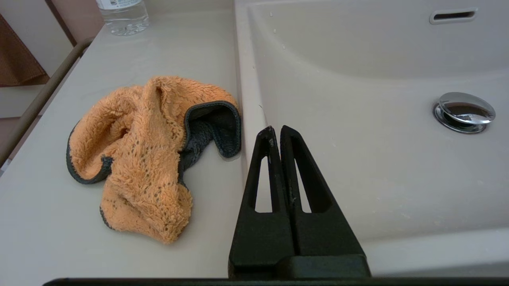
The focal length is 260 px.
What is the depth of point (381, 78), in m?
0.414
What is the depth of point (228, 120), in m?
0.245
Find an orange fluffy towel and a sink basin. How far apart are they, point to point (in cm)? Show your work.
Orange fluffy towel: pixel (138, 151), depth: about 18.1 cm
Sink basin: pixel (358, 159), depth: about 28.8 cm
Offset in the image plane: about 19.7 cm
Depth offset = 28.8 - 18.1 = 10.7 cm
Distance = sqrt(offset in the image plane^2 + depth offset^2) = sqrt(19.7^2 + 10.7^2) = 22.4 cm
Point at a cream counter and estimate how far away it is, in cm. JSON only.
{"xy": [47, 222], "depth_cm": 20.2}
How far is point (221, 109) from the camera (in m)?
0.240
